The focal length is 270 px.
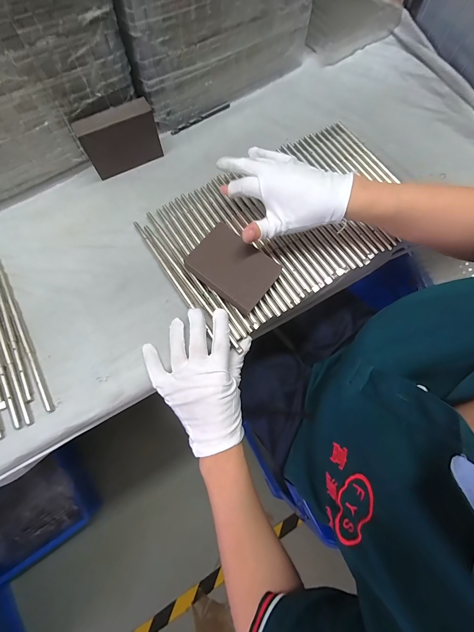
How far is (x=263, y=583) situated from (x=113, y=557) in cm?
88.7

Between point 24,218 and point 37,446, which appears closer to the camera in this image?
point 37,446

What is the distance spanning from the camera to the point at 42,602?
856 mm

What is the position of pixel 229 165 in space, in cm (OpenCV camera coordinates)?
(-0.9, -18.5, 33.5)

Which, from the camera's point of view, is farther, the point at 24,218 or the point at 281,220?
the point at 24,218

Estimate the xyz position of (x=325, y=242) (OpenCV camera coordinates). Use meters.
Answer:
(0.117, -0.097, 0.360)

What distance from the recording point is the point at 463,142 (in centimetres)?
41.4

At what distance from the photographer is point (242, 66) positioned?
1.334 feet

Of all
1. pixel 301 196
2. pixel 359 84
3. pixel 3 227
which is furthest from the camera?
pixel 359 84

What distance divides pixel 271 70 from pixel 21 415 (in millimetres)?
597

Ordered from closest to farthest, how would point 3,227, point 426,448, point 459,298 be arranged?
point 426,448 < point 459,298 < point 3,227

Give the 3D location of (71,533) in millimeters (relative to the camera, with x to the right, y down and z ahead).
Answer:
(-501, 659, 826)

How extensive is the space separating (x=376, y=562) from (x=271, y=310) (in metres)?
0.235

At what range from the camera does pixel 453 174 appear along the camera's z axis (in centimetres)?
40.6

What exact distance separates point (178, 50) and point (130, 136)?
11.9 cm

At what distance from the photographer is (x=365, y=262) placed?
0.355 meters

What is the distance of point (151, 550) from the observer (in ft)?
2.877

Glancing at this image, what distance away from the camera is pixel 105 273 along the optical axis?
0.354m

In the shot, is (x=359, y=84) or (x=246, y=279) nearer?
(x=246, y=279)

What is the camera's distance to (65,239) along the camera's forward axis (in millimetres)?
364

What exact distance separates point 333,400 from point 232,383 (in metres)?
0.106

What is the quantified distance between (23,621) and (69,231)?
117.8 cm

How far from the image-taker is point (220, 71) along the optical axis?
0.390 meters
